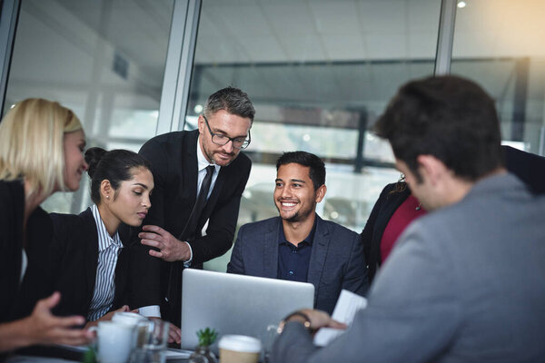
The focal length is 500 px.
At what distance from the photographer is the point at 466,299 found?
1.07m

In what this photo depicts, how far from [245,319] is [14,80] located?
345 centimetres

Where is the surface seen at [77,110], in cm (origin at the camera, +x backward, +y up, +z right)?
(-479, 69, -188)

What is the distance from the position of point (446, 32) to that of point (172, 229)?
7.55ft

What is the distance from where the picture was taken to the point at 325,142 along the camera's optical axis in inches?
255

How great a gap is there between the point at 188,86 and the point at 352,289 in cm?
202

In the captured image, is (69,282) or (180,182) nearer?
(69,282)

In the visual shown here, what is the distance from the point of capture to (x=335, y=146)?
6438 mm

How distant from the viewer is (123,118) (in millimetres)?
4730

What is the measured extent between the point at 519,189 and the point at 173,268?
2029mm

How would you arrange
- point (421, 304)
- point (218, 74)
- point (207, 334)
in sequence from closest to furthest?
point (421, 304)
point (207, 334)
point (218, 74)

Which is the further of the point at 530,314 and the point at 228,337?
the point at 228,337

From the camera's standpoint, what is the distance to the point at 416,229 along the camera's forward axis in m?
1.13

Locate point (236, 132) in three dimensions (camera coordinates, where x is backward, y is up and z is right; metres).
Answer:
(-2.68, 0.26, -0.19)

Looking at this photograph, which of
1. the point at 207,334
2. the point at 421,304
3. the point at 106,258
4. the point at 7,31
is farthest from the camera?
the point at 7,31

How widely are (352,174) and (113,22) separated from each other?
10.8ft

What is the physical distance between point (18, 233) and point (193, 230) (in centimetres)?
128

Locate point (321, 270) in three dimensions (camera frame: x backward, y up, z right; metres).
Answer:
(-2.60, -0.47, 0.25)

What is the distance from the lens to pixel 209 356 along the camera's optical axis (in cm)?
148

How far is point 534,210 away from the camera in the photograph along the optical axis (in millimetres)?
1176

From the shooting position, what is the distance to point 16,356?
147 centimetres

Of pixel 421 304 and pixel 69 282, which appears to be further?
pixel 69 282

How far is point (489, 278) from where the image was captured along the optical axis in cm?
108
